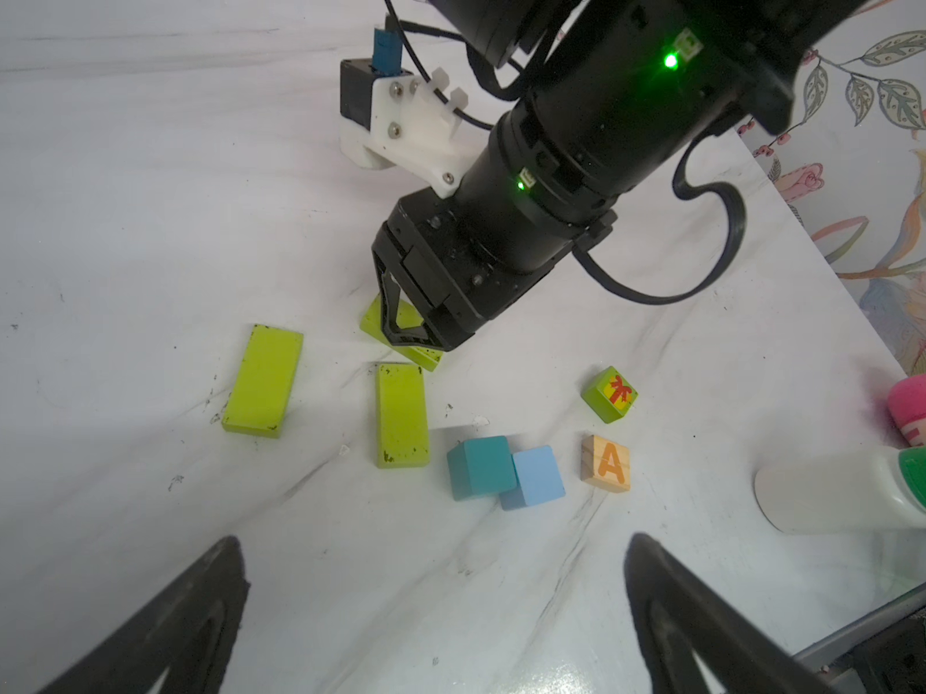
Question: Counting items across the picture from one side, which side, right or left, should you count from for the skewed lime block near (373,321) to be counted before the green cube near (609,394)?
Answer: left

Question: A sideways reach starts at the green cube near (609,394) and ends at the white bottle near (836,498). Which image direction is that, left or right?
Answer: right

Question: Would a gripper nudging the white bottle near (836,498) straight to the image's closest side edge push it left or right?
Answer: right

